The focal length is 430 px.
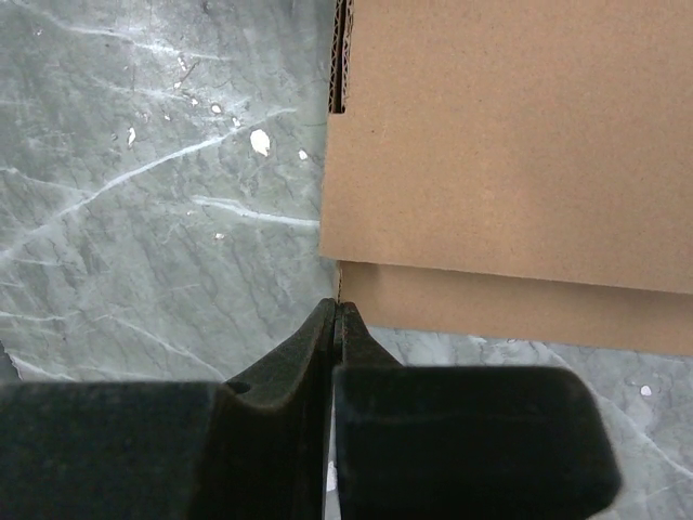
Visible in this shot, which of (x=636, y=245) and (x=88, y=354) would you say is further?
(x=88, y=354)

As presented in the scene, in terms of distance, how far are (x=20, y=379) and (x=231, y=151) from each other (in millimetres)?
140

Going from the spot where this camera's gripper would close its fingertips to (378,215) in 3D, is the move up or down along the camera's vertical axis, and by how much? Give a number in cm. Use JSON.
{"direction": "up", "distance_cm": 2.9}

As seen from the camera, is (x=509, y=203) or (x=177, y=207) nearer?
(x=509, y=203)

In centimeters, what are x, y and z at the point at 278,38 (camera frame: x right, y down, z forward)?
(-2.5, -7.1, 13.8)

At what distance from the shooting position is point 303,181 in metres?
0.150

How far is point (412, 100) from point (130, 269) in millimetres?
122

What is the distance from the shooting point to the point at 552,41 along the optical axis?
117 millimetres

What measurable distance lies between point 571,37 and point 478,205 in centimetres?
5.2

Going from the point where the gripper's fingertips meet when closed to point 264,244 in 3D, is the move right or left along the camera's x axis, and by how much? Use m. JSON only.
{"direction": "left", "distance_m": 0.030}

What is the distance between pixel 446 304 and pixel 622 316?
6.1 centimetres

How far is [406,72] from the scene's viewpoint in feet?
0.400

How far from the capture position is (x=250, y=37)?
138 mm

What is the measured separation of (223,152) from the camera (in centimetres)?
14.9

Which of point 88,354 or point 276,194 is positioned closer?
point 276,194

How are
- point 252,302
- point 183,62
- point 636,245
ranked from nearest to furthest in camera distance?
point 636,245, point 183,62, point 252,302

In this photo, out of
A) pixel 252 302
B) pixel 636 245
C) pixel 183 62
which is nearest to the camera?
pixel 636 245

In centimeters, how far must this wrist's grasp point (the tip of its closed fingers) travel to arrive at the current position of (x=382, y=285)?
1.7

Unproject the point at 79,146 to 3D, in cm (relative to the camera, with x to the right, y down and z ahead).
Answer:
(-10.0, -4.0, 15.3)

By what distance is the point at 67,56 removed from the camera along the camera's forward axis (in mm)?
144

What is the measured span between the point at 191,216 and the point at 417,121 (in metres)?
0.089

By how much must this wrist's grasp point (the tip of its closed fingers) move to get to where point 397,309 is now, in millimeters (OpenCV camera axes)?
(19, 3, 11)

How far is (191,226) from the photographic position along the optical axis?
0.517 ft

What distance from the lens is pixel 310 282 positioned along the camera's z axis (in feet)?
0.524

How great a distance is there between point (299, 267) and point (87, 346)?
0.098 m

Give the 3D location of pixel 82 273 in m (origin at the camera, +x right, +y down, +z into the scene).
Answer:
(-0.107, 0.007, 0.166)

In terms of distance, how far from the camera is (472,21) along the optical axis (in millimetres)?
119
